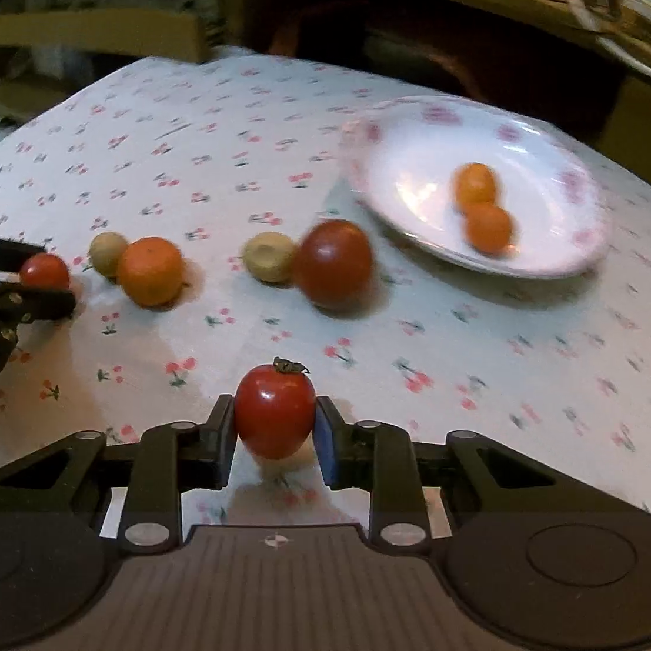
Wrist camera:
I'm about to grab the small tan round fruit near (267, 254). How wide is it? Give it in m. Number only. 0.025
Which sits further from the lens, the dark red tomato near (273, 394) or the orange near (152, 261)? orange
Which one is closer to the lens, the cherry-print cloth or the flowered white plate, in this image? cherry-print cloth
